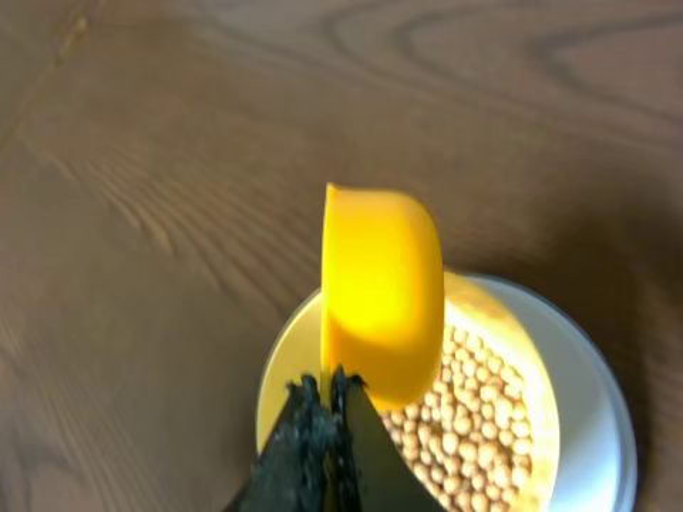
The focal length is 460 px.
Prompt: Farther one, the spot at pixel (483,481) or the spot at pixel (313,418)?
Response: the spot at pixel (483,481)

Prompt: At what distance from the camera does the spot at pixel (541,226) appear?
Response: 0.261 m

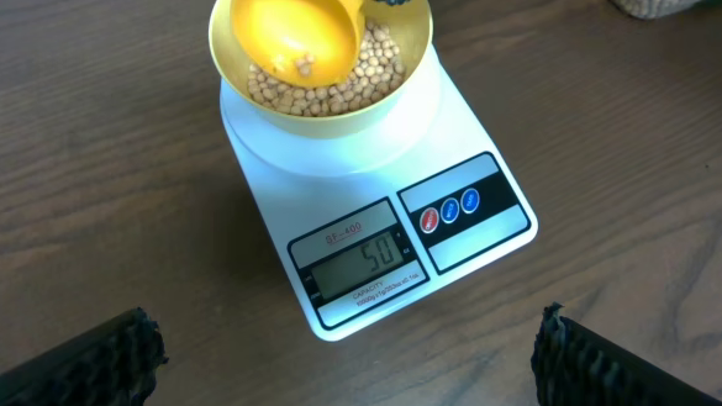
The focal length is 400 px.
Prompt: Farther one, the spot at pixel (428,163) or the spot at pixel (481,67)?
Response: the spot at pixel (481,67)

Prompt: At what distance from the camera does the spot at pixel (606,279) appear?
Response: 0.253 m

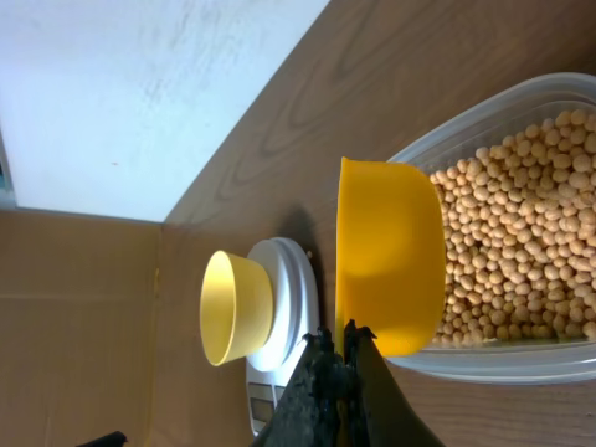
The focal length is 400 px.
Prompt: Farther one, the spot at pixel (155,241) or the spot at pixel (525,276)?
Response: the spot at pixel (155,241)

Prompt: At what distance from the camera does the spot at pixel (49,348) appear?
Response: 1.008 m

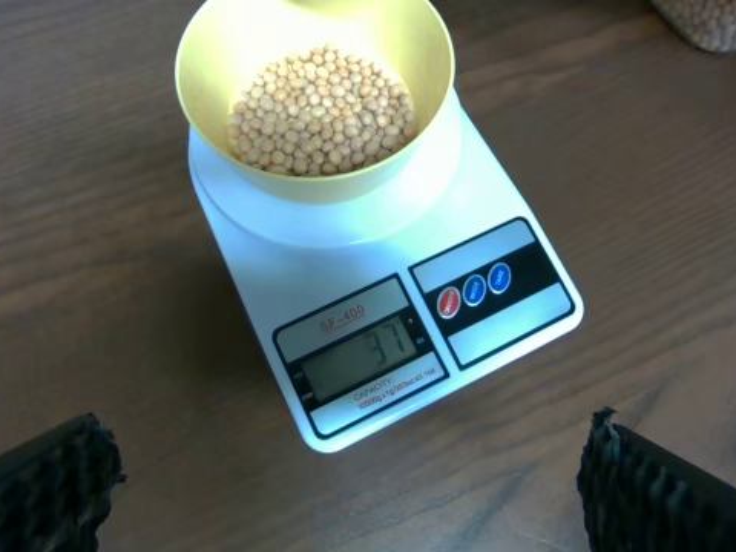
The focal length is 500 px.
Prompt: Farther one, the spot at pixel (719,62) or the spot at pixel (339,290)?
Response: the spot at pixel (719,62)

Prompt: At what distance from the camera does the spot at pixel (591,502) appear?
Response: 0.094 m

